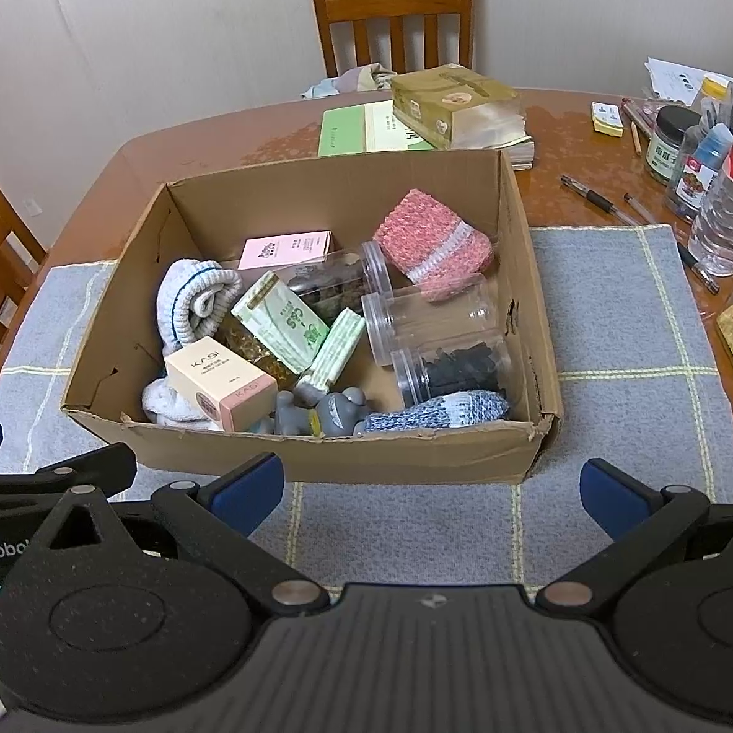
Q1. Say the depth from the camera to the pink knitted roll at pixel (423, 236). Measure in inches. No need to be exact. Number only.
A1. 14

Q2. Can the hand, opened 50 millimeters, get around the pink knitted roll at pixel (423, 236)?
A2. no

